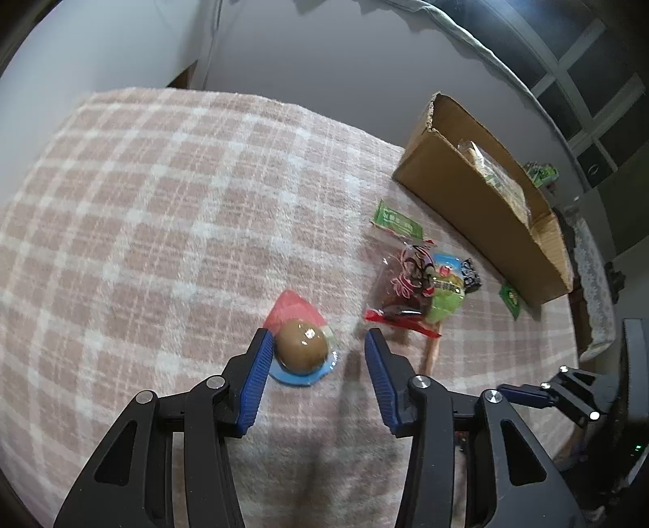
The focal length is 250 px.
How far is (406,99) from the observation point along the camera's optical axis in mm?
530

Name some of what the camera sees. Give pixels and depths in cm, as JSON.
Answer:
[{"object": "glossy brown egg", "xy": [302, 345], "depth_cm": 11.6}]

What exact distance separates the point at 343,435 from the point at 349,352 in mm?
49

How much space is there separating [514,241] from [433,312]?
123mm

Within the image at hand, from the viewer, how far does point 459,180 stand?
0.569 ft

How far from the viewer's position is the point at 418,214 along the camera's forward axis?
206mm

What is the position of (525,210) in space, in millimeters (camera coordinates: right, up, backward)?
(243, 71, -213)

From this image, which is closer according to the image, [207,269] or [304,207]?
[207,269]

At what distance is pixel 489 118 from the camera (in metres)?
0.52

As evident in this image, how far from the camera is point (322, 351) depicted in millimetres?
122

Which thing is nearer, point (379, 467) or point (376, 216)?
point (379, 467)

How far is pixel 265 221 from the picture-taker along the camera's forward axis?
150mm

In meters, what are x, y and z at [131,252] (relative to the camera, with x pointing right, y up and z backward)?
(-0.109, 0.010, -0.114)

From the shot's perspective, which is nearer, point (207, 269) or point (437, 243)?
point (207, 269)

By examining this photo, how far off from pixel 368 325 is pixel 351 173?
12.3 centimetres

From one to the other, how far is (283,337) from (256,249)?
54 mm

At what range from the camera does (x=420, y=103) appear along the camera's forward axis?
0.53 m

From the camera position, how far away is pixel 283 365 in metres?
0.12
